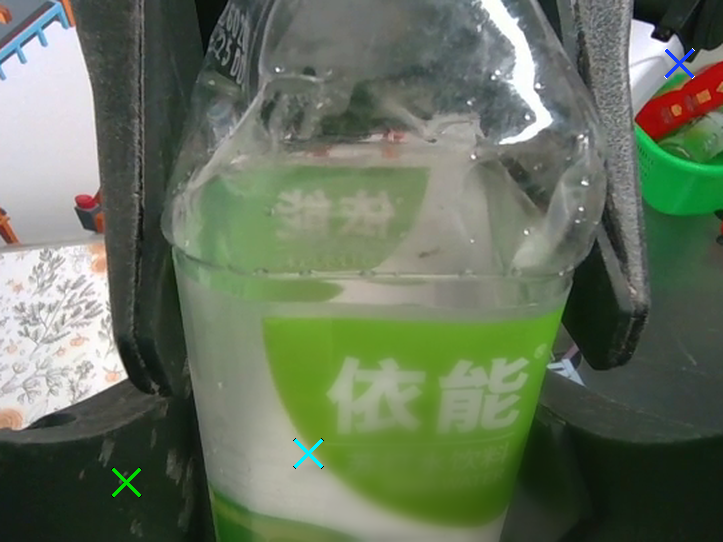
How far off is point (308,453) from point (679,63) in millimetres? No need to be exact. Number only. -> 427
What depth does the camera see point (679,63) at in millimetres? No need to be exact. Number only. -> 378
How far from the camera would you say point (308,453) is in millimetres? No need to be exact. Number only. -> 71
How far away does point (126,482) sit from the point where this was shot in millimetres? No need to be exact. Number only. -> 66
